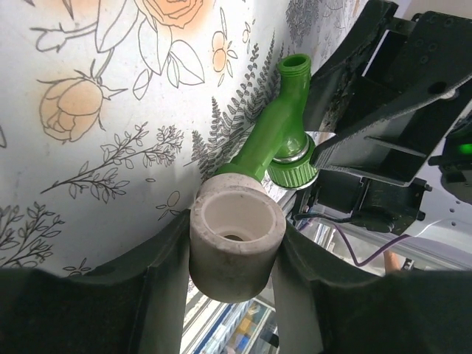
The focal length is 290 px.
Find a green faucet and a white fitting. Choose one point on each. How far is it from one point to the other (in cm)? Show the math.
Green faucet: pixel (277, 147), depth ≈ 17.0 cm
White fitting: pixel (230, 269), depth ≈ 10.4 cm
Offset in the image plane ≈ 5.8 cm
Depth offset = 17.0 - 10.4 = 6.6 cm
Total distance = sqrt(offset in the image plane^2 + depth offset^2) = sqrt(5.8^2 + 6.6^2) = 8.8 cm
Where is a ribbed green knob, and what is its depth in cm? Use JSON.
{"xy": [297, 173], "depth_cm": 19.8}
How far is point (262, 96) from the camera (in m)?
0.184
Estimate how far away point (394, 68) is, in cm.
20.2
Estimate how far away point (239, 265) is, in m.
0.102
